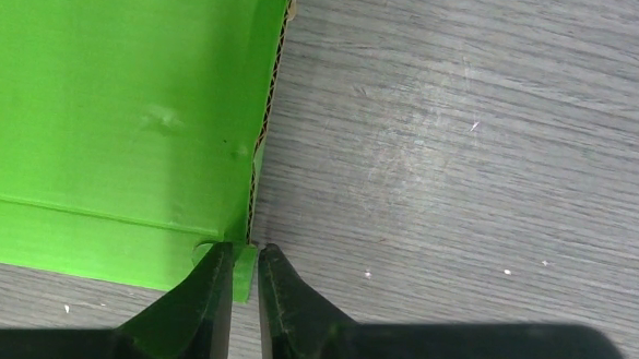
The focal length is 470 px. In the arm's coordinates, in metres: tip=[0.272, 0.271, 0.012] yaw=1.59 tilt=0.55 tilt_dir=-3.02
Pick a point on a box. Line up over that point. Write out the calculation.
Box: pixel (37, 64)
Going straight down, the gripper lands at: (242, 252)
Error right in the picture ≈ -0.058 m
Error up in the picture ≈ 0.057 m
Picture right, in the arm's axes = (cos(yaw), sin(yaw)) = (cos(1.59), sin(1.59)) = (-0.019, 1.000)
Picture up, in the arm's axes = (-sin(yaw), cos(yaw)) = (-1.000, -0.019)
Move = error right × picture right + error up × picture up = -0.058 × (-0.019, 1.000) + 0.057 × (-1.000, -0.019) = (-0.056, -0.059) m
Goal = tip + move = (0.272, 0.271) + (-0.056, -0.059) = (0.216, 0.212) m
Distance to move = √((-0.056)² + (-0.059)²) = 0.081 m
Already lined up (within 0.02 m)? 0.081 ≥ 0.02, so no
